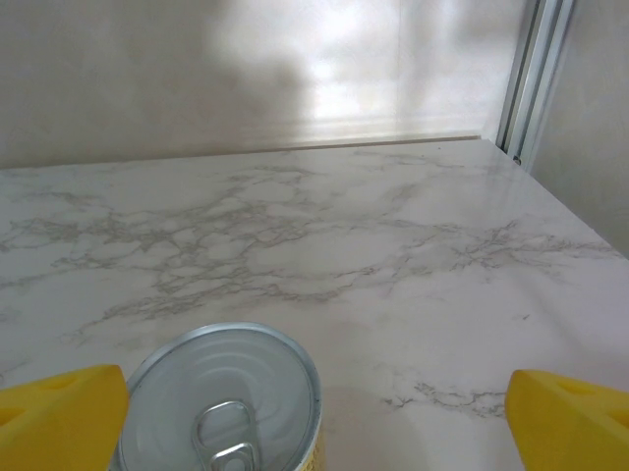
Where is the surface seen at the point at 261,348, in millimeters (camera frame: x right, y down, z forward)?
(-21, 44, 154)

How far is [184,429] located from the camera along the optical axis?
0.129m

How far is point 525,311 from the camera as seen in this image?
0.249 m

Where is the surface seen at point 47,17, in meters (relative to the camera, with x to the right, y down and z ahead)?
(-0.270, -0.225, 0.388)

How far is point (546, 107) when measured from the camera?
44.4cm

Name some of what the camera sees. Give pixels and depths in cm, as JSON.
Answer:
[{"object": "small metal can", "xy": [228, 397], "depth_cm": 13.8}]

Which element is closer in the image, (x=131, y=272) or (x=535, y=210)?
(x=131, y=272)

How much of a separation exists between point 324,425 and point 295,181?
0.879 feet

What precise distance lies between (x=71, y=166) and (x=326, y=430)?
44.6 centimetres

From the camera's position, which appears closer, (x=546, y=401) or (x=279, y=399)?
(x=546, y=401)

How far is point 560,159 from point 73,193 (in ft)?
1.752

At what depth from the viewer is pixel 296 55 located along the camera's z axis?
0.428 meters

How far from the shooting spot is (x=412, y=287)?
272 millimetres

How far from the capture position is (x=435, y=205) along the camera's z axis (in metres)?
0.361

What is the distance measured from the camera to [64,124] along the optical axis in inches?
17.68

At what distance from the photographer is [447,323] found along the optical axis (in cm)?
24.4

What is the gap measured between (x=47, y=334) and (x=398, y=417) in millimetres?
223

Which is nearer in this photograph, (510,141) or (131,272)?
(131,272)
